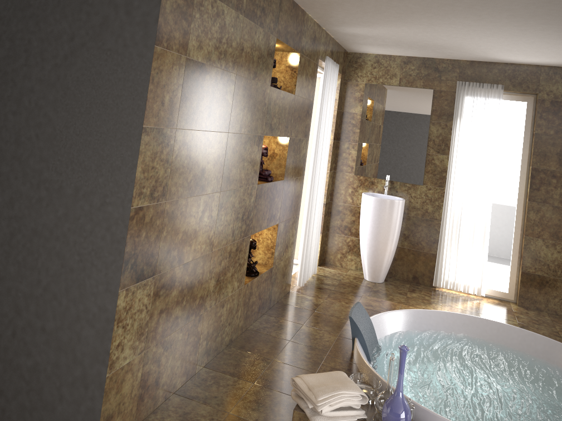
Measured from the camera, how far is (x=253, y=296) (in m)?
3.84

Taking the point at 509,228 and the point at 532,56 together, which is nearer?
the point at 532,56

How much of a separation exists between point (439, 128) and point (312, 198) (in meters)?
1.72

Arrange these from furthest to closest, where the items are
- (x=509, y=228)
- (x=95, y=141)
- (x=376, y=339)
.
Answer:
(x=509, y=228), (x=376, y=339), (x=95, y=141)

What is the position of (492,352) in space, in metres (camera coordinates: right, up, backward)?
(1.53, -1.00, -3.80)

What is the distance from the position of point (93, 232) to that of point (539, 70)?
4675 mm

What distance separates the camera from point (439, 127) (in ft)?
17.3

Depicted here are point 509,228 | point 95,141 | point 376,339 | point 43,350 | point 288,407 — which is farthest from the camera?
point 509,228

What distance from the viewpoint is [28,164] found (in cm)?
231

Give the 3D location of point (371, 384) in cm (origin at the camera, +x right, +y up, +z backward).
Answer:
(50, -94, -295)

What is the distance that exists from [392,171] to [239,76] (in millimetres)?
3044

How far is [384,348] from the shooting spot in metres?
3.61

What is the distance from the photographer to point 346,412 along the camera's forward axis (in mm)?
2620

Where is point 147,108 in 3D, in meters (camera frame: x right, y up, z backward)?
(-0.59, 0.44, -2.08)

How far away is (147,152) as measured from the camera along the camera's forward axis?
84.7 inches

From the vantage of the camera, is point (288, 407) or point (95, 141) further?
point (288, 407)

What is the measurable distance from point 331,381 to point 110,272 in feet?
4.26

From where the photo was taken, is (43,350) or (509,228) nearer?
(43,350)

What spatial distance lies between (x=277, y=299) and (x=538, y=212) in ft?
9.31

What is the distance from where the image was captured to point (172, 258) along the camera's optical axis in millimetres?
2566

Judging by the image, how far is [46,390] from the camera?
7.78 feet

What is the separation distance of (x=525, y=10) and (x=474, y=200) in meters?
2.55

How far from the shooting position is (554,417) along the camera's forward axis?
305 centimetres
